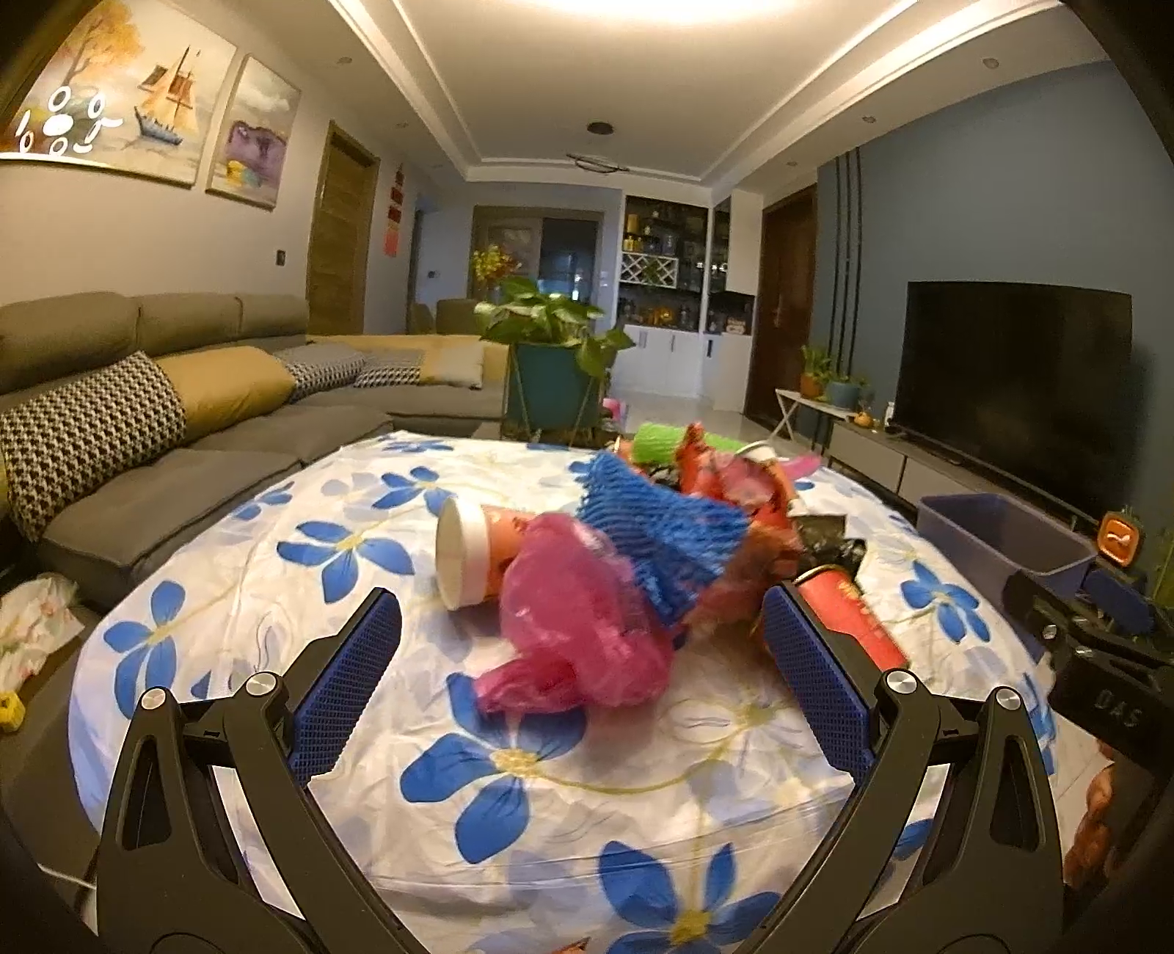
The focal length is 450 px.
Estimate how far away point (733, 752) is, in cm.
18.1
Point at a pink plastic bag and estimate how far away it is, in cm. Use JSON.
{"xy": [587, 630], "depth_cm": 19.2}
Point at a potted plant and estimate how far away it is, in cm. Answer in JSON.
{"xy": [551, 366], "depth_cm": 72.8}
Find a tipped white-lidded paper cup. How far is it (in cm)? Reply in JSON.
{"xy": [469, 547], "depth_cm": 24.8}
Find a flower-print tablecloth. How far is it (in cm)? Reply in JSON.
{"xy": [513, 764], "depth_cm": 17.2}
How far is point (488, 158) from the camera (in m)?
3.918
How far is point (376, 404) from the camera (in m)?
1.629
